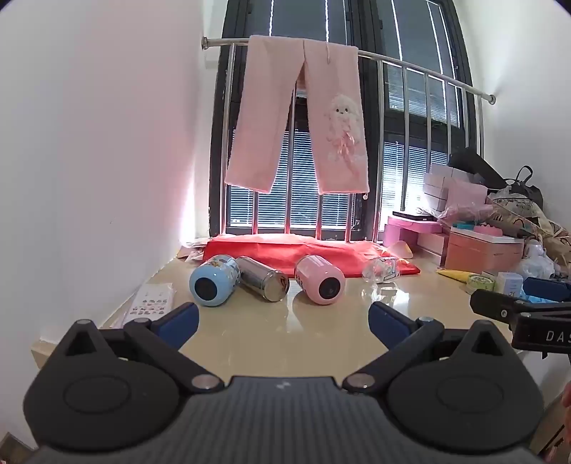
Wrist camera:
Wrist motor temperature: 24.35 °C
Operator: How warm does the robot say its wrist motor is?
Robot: The wrist motor is at 24.35 °C.
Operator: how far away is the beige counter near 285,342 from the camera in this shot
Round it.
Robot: Estimated at 39 cm.
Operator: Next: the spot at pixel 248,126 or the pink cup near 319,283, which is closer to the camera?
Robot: The pink cup near 319,283, I think.
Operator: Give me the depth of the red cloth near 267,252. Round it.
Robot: I'd say 81 cm.
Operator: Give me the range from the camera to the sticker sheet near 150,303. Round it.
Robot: 47 cm.
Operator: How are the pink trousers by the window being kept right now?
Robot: Hanging over the rail
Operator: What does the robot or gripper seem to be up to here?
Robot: It seems to be getting ready to pick up or move one of the objects on the table.
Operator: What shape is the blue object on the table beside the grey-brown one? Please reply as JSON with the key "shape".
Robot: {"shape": "cylinder"}
